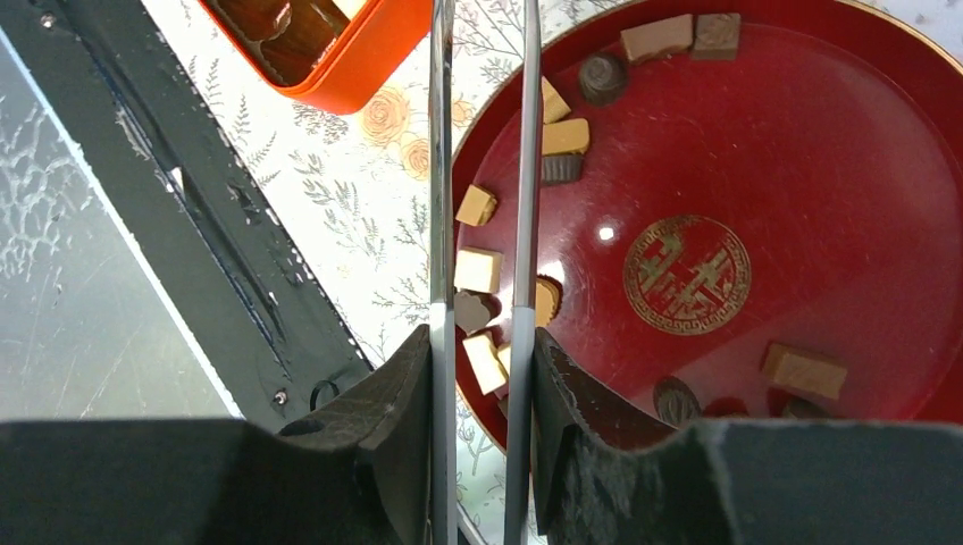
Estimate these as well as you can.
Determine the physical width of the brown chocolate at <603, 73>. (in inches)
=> 1.1 inches
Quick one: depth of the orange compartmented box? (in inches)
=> 10.7 inches
